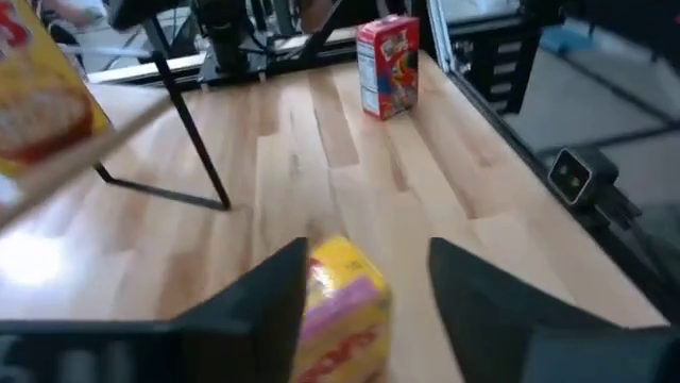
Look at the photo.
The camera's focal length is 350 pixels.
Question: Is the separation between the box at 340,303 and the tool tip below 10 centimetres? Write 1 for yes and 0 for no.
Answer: 1

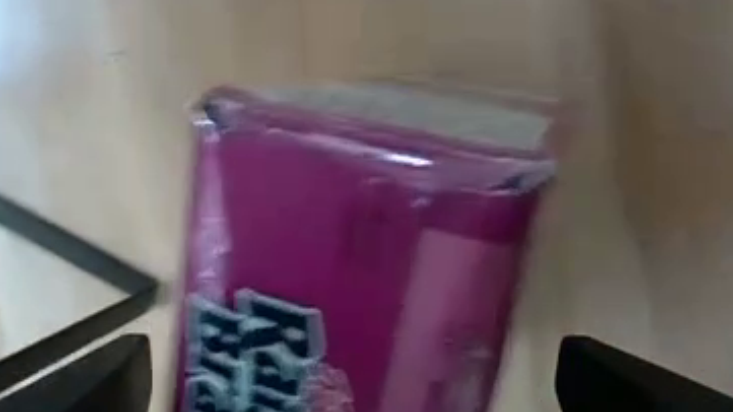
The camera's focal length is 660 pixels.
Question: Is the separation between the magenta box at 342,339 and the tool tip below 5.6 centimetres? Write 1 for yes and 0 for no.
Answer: 1

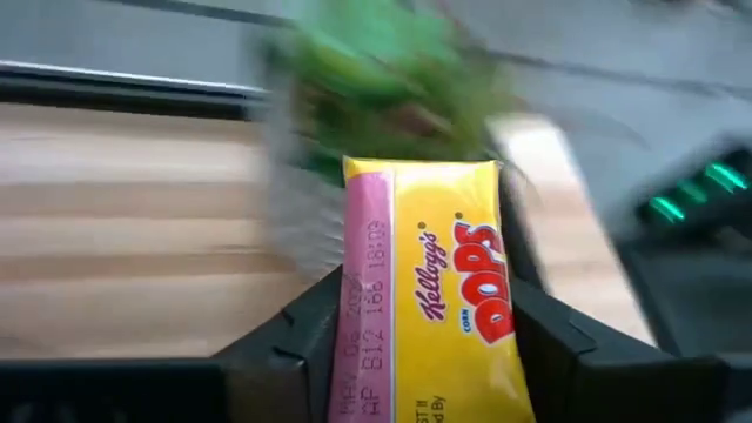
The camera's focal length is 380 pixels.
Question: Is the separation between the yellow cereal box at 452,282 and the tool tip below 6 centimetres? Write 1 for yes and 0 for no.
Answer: 1

